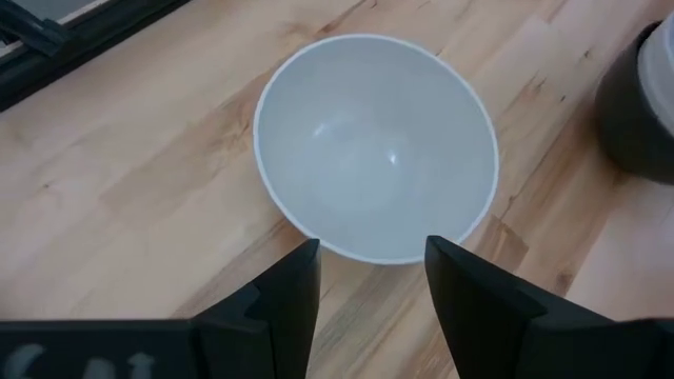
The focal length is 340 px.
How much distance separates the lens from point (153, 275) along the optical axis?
22.4 cm

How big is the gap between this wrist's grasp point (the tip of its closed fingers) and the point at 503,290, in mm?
47

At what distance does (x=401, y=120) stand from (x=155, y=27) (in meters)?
0.219

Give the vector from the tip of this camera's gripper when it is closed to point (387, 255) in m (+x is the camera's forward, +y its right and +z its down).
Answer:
(0.082, 0.016, 0.016)

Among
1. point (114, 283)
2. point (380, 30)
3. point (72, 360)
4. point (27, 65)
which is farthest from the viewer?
point (380, 30)

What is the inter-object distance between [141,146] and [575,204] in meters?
0.362

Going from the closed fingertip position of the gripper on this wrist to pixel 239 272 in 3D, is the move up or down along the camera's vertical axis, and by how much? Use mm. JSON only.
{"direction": "down", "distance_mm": 35}

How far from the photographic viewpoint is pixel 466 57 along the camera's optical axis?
332mm

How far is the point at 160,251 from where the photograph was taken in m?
0.229

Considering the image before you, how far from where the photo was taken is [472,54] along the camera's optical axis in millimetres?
335

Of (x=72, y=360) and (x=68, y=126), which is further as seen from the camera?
(x=68, y=126)

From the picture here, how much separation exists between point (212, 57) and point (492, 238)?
275mm

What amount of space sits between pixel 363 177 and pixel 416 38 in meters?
0.162

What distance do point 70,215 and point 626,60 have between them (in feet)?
1.399

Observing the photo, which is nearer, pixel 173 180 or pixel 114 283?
pixel 114 283

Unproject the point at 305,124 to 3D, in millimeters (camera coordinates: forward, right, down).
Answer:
(255, -25, -51)

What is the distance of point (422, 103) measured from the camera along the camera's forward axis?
25.0 cm

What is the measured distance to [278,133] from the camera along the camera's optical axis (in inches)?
8.64

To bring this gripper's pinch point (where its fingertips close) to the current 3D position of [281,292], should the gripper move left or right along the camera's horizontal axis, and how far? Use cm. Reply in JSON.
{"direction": "left", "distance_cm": 2.2}

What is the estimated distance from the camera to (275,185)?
0.197 m

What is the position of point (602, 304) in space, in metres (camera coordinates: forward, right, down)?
(0.274, 0.214, 0.091)

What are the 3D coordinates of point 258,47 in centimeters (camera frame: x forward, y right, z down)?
(29.4, -7.1, -12.6)

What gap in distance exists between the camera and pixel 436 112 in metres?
0.246

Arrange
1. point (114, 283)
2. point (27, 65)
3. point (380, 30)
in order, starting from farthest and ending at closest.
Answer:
1. point (380, 30)
2. point (27, 65)
3. point (114, 283)

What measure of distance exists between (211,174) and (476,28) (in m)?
0.298

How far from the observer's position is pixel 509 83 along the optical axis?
0.331 metres
